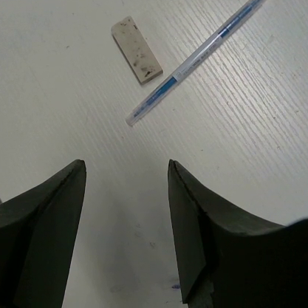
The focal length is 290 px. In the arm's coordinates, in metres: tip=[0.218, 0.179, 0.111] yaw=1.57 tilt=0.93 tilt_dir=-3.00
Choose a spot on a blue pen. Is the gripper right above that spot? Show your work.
Blue pen: at (197, 57)
Where the gripper would land: (151, 158)
Error right in the image ≈ 0.038 m
Error up in the image ≈ 0.083 m
Image right, in the arm's axes = (cos(yaw), sin(yaw)) = (cos(1.57), sin(1.57)) = (0.001, 1.000)
Image up, in the arm's axes = (-sin(yaw), cos(yaw)) = (-1.000, 0.001)
Move = error right × image right + error up × image up = 0.038 × (0.001, 1.000) + 0.083 × (-1.000, 0.001) = (-0.083, 0.038) m
Target = tip + move = (0.218, 0.179) + (-0.083, 0.038) = (0.135, 0.217) m
Length of the move = √((-0.083)² + 0.038²) = 0.091 m
Lined up (within 0.02 m)? 0.091 ≥ 0.02, so no
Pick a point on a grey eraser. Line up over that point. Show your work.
Grey eraser: at (137, 60)
Where the gripper would land: (151, 158)
Error right in the image ≈ -0.011 m
Error up in the image ≈ 0.080 m
Image right, in the arm's axes = (cos(yaw), sin(yaw)) = (cos(1.57), sin(1.57)) = (0.001, 1.000)
Image up, in the arm's axes = (-sin(yaw), cos(yaw)) = (-1.000, 0.001)
Move = error right × image right + error up × image up = -0.011 × (0.001, 1.000) + 0.080 × (-1.000, 0.001) = (-0.080, -0.011) m
Target = tip + move = (0.218, 0.179) + (-0.080, -0.011) = (0.138, 0.168) m
Length of the move = √((-0.080)² + (-0.011)²) = 0.081 m
Lined up before moving (within 0.02 m)? 0.081 ≥ 0.02, so no
